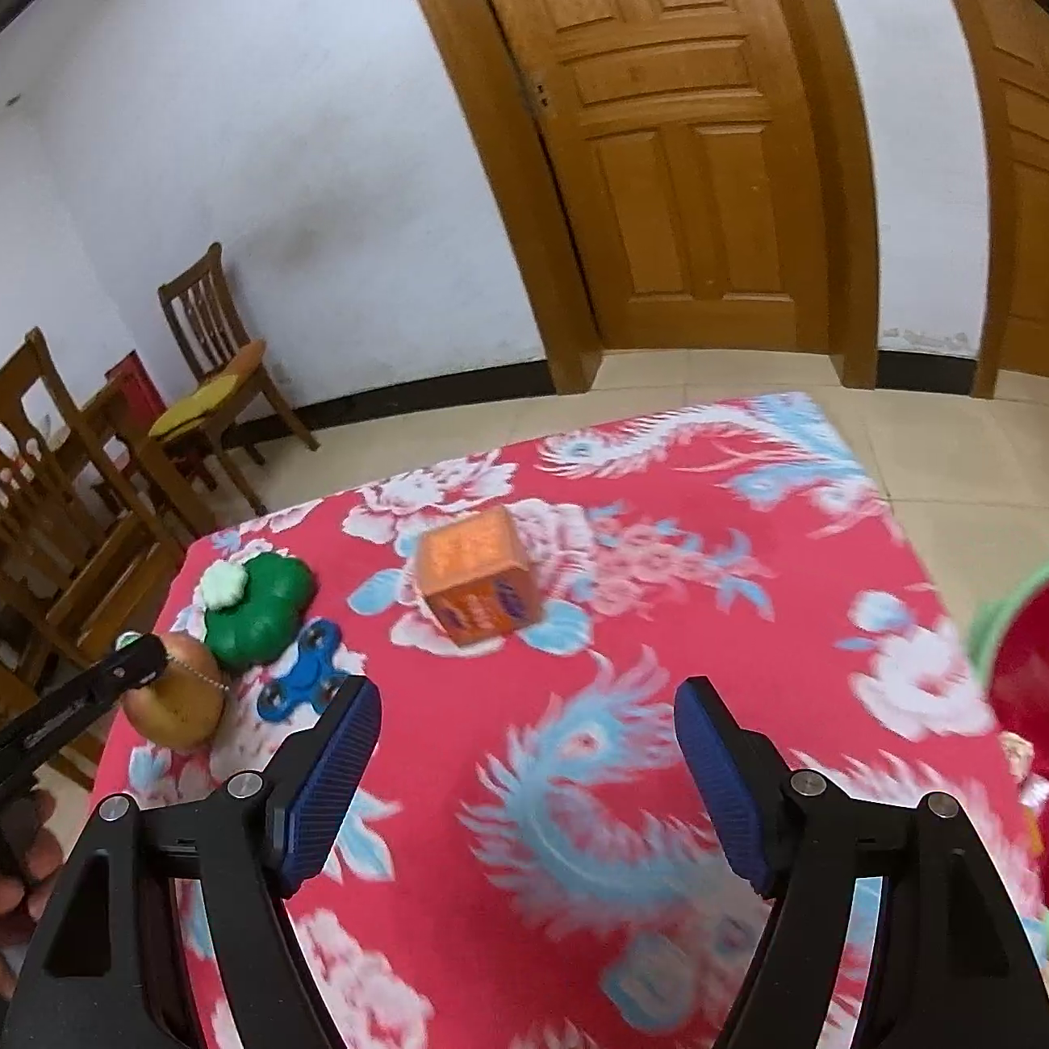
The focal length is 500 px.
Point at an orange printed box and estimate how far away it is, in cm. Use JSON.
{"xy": [473, 577], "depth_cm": 21.7}
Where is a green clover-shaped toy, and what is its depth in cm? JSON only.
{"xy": [253, 603], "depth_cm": 28.9}
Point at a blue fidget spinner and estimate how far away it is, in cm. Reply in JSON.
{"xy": [311, 679], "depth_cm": 25.0}
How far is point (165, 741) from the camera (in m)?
0.22
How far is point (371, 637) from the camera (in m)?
0.27
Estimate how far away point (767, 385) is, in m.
1.27
